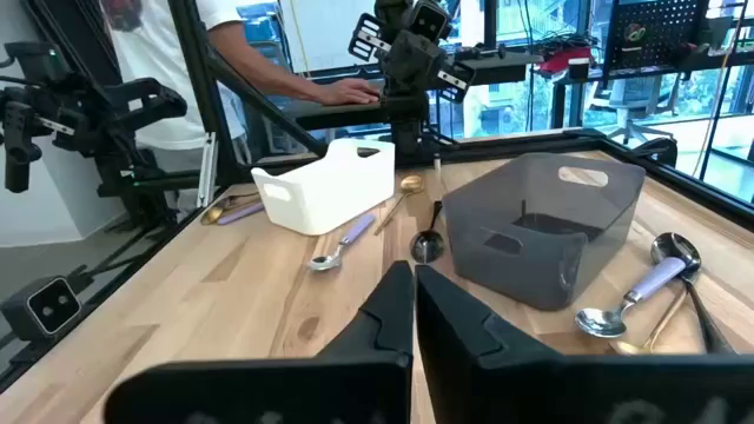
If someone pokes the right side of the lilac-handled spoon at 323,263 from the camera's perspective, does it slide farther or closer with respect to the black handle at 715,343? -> farther
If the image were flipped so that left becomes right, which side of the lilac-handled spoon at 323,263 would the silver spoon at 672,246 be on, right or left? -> left
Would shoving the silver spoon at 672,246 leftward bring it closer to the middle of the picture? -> yes
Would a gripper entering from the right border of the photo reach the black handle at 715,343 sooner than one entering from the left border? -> yes
